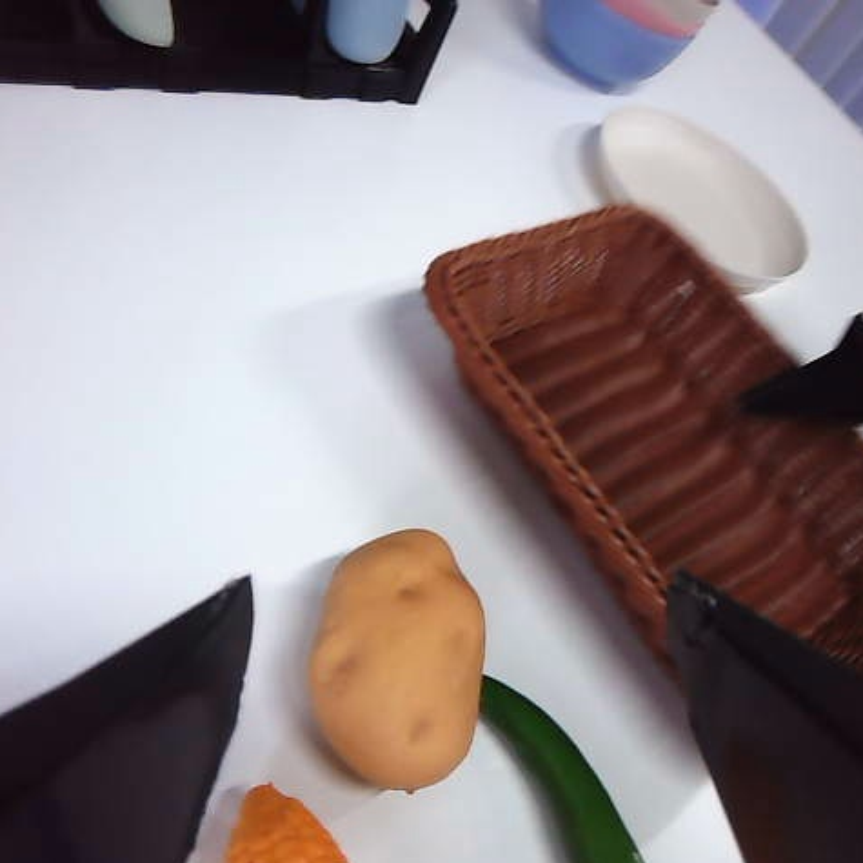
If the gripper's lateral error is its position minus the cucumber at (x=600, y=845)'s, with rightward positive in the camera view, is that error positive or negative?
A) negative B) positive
A
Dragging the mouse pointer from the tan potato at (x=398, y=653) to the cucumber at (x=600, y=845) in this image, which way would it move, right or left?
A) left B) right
B
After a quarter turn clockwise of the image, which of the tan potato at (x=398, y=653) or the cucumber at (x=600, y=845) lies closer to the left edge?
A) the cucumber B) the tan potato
A
